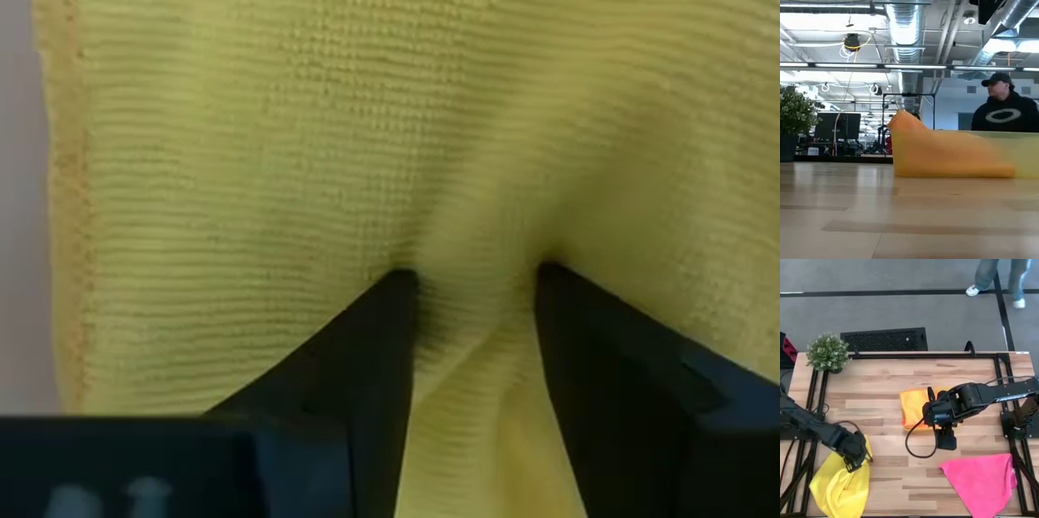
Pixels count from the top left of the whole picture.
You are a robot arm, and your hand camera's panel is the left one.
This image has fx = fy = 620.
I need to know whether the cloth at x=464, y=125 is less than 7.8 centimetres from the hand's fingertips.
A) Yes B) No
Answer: A
